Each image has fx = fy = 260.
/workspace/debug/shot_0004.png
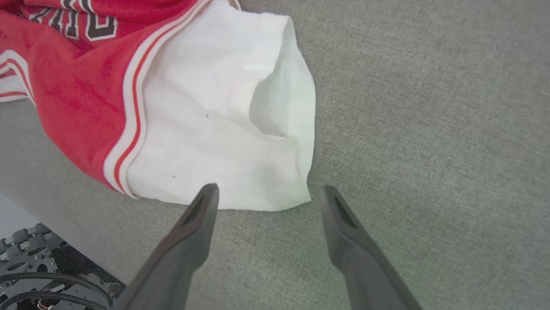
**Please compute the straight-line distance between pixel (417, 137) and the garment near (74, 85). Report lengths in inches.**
8.7

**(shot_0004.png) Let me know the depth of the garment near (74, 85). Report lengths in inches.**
6.4

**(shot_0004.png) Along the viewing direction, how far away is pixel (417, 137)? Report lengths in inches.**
5.8

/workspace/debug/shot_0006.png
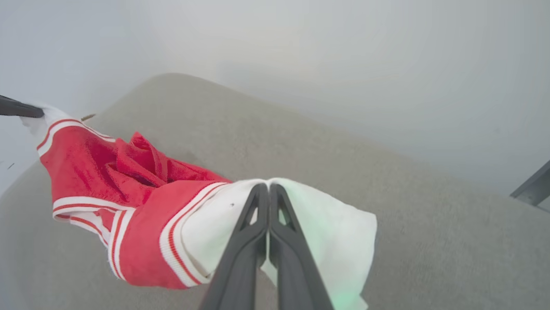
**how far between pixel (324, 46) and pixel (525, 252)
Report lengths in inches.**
18.9

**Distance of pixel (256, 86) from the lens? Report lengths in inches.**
30.9

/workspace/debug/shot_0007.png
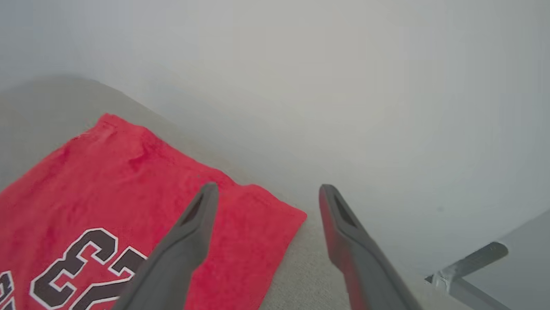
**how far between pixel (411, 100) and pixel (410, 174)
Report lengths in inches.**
5.5

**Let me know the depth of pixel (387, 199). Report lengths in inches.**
19.3

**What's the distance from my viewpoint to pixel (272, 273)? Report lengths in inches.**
11.6

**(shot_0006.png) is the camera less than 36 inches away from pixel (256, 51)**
yes

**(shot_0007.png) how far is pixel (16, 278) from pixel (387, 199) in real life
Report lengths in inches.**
21.1

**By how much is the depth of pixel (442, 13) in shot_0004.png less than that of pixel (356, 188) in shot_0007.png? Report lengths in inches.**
13.9

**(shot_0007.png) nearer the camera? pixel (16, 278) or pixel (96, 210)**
pixel (16, 278)

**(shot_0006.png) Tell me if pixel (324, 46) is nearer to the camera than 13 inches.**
no

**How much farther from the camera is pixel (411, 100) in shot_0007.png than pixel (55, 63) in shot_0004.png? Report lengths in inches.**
7.5

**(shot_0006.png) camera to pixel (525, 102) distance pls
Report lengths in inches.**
16.7

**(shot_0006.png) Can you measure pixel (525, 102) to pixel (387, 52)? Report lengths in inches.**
9.6

